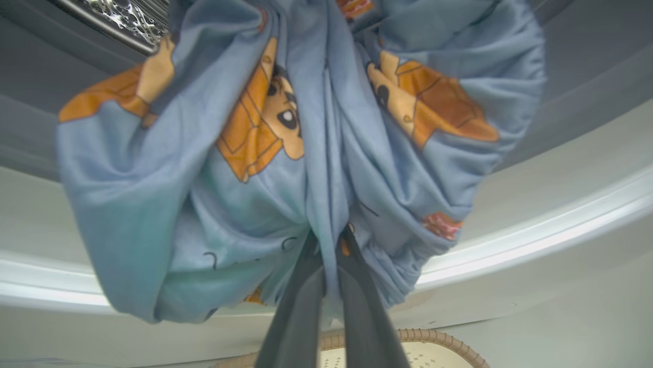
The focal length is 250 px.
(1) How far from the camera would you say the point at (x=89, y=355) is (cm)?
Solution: About 20.0 cm.
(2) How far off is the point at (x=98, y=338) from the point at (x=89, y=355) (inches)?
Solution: Estimated: 1.7 in.
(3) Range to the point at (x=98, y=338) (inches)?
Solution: The point at (x=98, y=338) sits about 7.1 in away.
